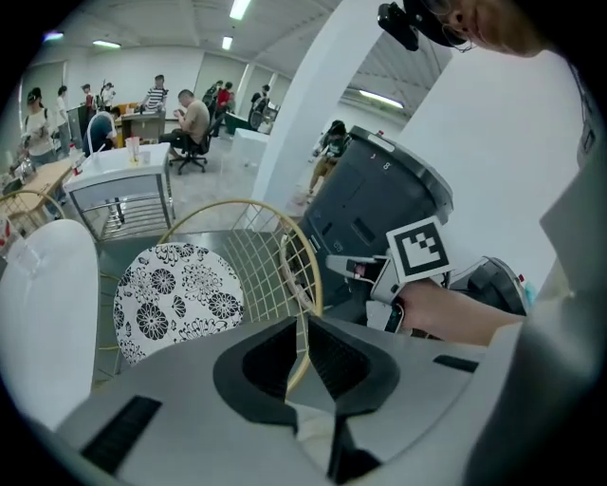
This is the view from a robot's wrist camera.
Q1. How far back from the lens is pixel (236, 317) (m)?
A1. That's 0.365 m.

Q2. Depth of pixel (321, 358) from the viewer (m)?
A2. Roughly 0.088 m from the viewpoint.

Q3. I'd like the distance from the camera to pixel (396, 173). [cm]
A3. That's 44.1 cm.

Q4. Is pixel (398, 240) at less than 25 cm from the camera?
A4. yes

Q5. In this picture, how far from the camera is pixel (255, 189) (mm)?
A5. About 1098 mm from the camera.

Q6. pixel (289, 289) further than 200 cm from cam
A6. no

